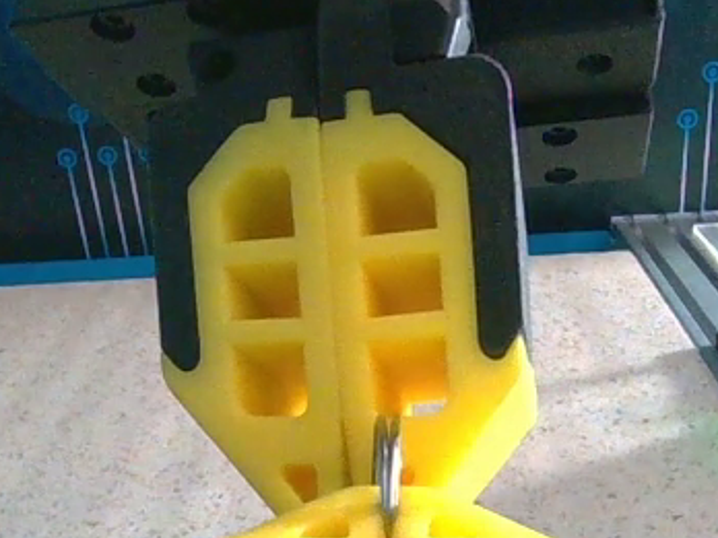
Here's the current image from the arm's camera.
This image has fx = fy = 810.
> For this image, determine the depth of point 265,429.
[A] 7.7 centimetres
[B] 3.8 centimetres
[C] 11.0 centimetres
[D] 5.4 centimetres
C
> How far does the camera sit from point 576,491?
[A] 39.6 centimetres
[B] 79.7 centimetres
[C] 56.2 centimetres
A
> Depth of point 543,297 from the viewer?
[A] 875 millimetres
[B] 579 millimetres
B
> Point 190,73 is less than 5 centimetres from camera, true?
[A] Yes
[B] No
B
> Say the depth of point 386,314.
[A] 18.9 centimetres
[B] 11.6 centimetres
B
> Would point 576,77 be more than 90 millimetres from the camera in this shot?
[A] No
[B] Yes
B
